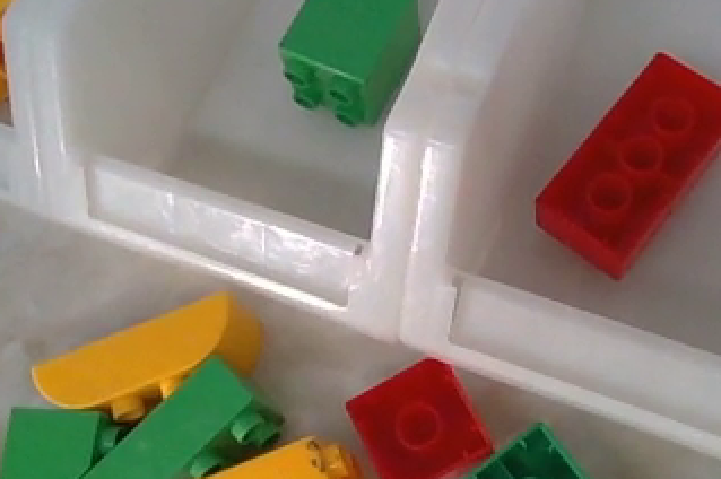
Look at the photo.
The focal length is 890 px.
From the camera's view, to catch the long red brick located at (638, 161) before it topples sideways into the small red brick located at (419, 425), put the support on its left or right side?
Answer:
left
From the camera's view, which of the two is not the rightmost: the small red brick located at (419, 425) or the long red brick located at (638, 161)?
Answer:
the small red brick
